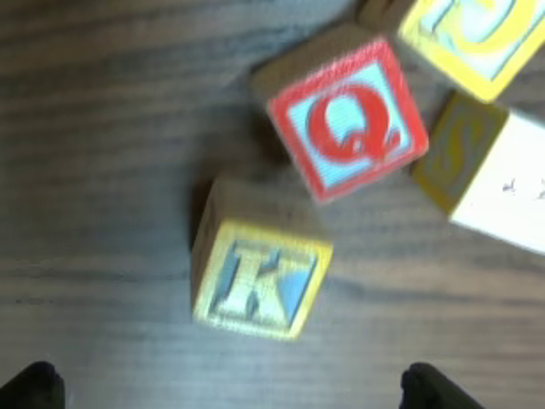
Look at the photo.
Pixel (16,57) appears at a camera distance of 143 millimeters.
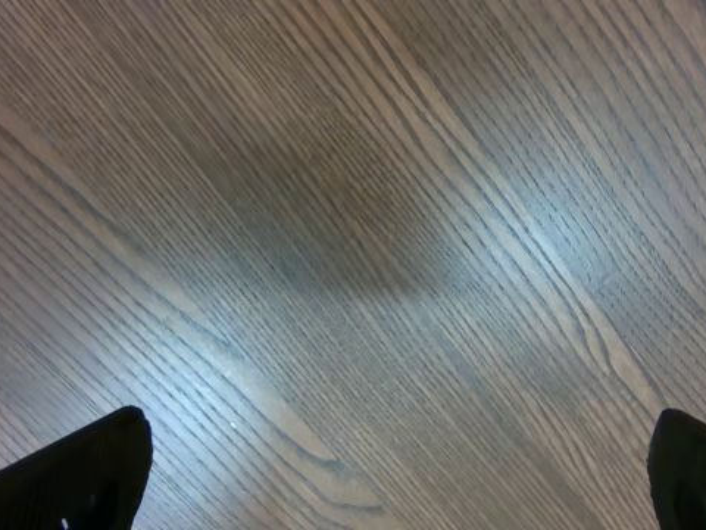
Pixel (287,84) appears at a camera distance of 225 millimeters.
